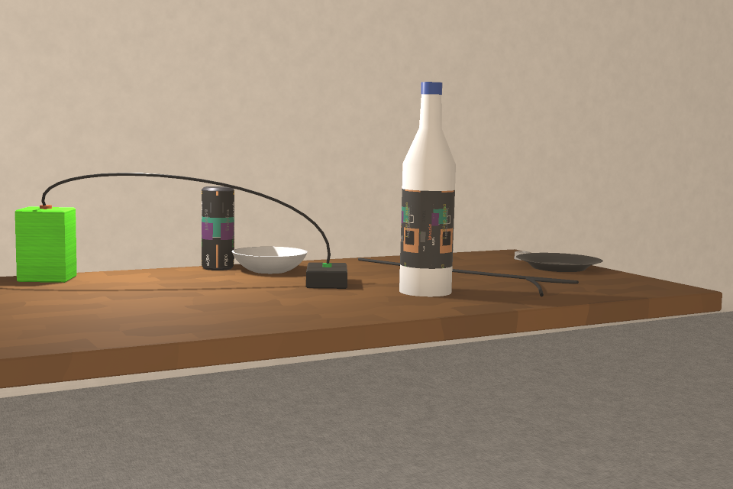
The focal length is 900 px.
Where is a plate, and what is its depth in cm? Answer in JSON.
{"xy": [559, 260], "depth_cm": 162.7}
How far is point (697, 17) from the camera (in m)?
5.005
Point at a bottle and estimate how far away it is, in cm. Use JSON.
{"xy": [427, 204], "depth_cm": 126.6}
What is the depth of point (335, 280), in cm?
132.7
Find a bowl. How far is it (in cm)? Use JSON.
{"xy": [269, 262], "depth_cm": 142.0}
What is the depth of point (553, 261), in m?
1.624
